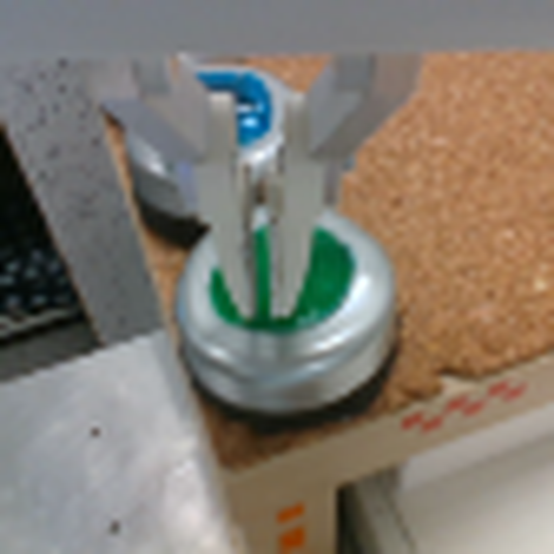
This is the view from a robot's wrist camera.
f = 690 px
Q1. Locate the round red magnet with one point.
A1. I'd need a view that shows the round red magnet, and this one doesn't.

Q2. Camera-wise, point (62, 69) or point (517, 220), which is closer? Answer in a sentence.
A2. Comparing point (62, 69) with point (517, 220), the nearer to the camera is point (517, 220).

Q3. Locate a blue button with one point.
A3. (260, 95)

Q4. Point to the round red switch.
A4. I'd need a view that shows the round red switch, and this one doesn't.

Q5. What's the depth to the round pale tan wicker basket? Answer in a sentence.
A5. This photo doesn't show any round pale tan wicker basket.

